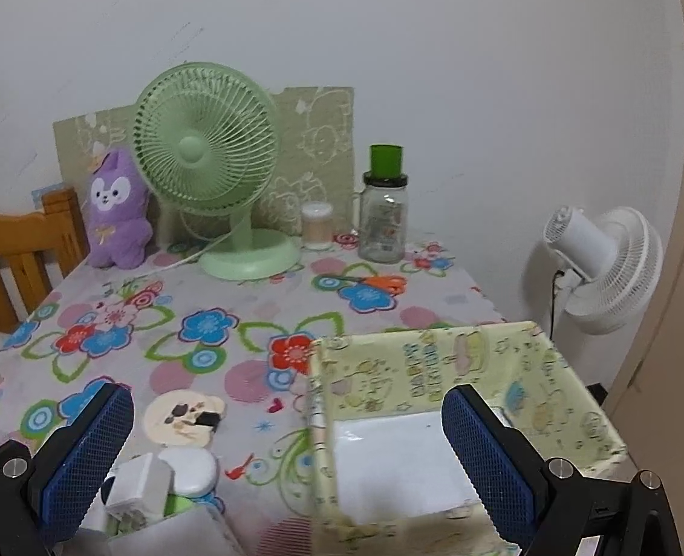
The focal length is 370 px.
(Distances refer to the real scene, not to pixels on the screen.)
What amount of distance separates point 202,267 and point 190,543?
47.4cm

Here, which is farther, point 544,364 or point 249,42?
point 249,42

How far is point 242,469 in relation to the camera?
27.0cm

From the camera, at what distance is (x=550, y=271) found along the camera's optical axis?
0.869m

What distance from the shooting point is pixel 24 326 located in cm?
40.9

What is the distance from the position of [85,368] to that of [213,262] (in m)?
0.275

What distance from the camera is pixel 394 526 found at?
14.3 cm

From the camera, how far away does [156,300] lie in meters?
0.496

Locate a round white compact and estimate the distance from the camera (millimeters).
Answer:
(190, 469), 246 millimeters

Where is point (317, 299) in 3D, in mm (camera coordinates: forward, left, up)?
(511, 34, -29)

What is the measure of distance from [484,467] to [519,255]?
85.3 centimetres

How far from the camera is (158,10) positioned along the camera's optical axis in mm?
482

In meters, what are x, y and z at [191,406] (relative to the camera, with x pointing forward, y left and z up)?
(0.316, 0.139, -0.123)

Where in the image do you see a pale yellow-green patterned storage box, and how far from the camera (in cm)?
(401, 462), 27.5 cm

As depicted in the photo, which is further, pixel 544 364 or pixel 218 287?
pixel 218 287

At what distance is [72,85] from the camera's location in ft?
1.660

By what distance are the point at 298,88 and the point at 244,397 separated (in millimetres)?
525

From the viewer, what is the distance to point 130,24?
481 millimetres

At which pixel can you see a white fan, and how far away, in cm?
(605, 267), 63.3 cm
